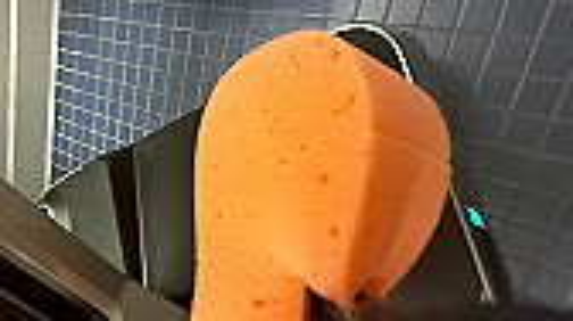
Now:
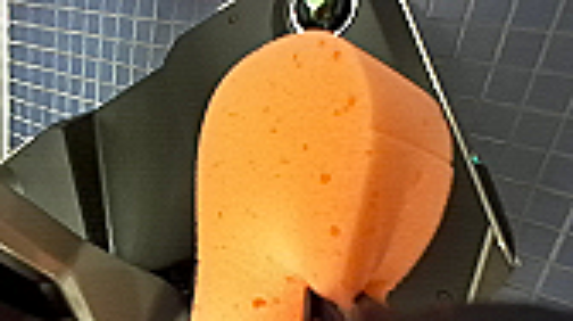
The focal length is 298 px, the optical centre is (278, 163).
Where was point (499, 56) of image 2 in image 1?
[514, 101]
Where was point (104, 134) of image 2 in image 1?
[141, 167]
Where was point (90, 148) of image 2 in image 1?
[129, 179]
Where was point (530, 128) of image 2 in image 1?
[546, 171]
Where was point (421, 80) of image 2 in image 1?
hidden
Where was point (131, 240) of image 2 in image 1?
[162, 266]
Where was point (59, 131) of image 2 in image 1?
[104, 164]
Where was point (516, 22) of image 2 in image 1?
[531, 70]
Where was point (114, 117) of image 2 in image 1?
[151, 152]
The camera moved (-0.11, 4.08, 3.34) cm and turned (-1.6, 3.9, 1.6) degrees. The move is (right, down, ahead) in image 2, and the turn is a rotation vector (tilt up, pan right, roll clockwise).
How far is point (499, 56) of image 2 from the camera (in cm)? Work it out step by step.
Match in image 1: (514, 101)
Lens distortion: small
Corrected for the turn = (514, 101) rotated by (1.6, -3.9, -1.6) degrees = (482, 90)
Disparity in y = 90 - 56 = 34 px
Pixels from centre = 90 - 163 = -73 px
Depth = (focal length * move down - pixels from centre * move ahead) / disparity = (298 * 4.08 - (-73) * 3.34) / 34 = (1215.84 - (-243.82)) / 34 = 1459.66 / 34 = 42.9 cm
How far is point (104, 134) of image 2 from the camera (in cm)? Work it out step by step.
Match in image 1: (141, 167)
Lens distortion: small
Corrected for the turn = (141, 167) rotated by (1.6, -3.9, -1.6) degrees = (116, 163)
Disparity in y = 163 - 134 = 29 px
Pixels from centre = 163 - 163 = 0 px
Depth = (focal length * move down - pixels from centre * move ahead) / disparity = (298 * 4.08 - 0 * 3.34) / 29 = (1215.84 - 0) / 29 = 1215.84 / 29 = 41.9 cm
